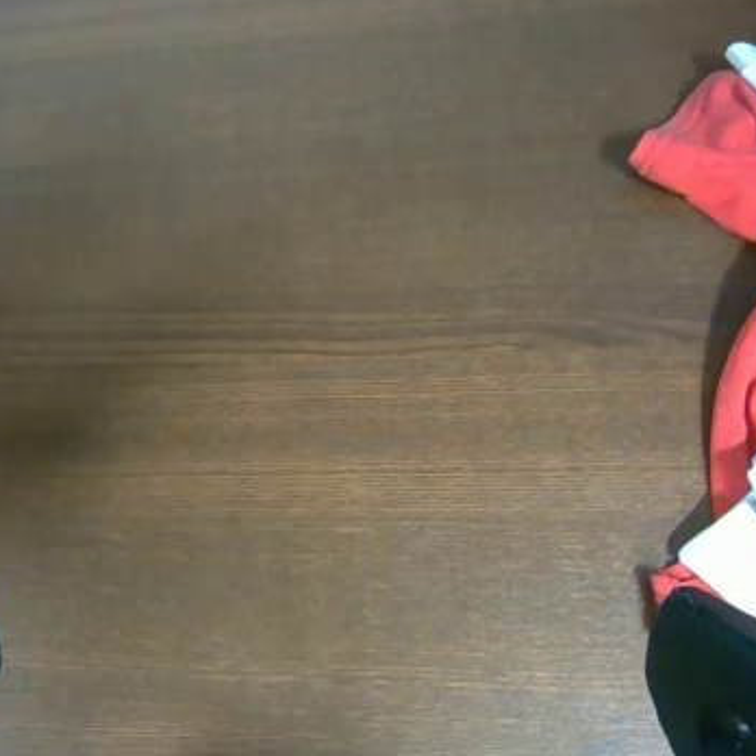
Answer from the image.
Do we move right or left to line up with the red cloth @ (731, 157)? Right
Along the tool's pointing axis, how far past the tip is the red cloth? 365 millimetres
